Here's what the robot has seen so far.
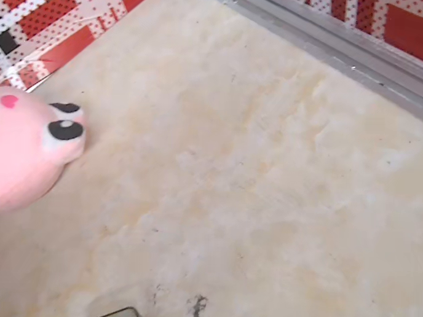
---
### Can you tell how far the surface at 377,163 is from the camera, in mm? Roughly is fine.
Maybe 319 millimeters.

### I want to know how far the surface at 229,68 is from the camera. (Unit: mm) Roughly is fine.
Approximately 404 millimeters.

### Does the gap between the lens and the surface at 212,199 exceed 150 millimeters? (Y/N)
Y

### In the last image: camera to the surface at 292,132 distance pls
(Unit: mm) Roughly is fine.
It's about 349 millimeters away.

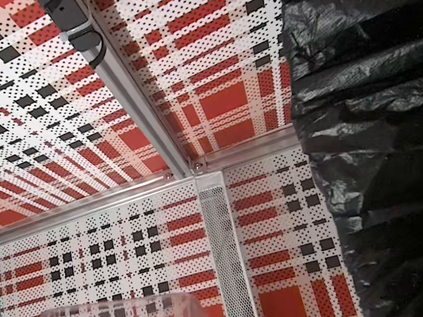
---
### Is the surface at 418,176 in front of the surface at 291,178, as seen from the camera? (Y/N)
Y

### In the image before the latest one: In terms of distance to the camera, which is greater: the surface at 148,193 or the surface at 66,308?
The surface at 148,193 lies farther out.

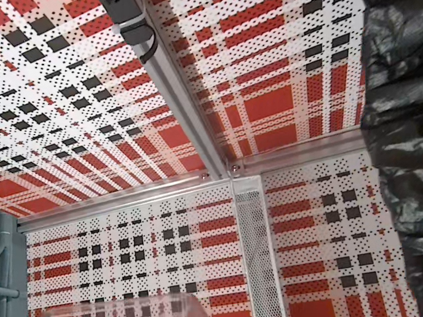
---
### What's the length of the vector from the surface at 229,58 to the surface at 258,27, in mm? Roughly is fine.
It's about 55 millimeters.

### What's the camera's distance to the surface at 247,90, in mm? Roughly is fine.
It's roughly 658 millimeters from the lens.

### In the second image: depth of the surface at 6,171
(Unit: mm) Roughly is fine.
Its depth is about 677 millimeters.

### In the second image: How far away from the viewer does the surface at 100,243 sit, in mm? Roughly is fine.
867 millimeters from the camera.

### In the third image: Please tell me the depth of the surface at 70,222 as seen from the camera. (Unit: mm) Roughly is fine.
Depth: 922 millimeters.

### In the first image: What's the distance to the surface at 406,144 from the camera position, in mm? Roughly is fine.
The depth is 325 millimeters.

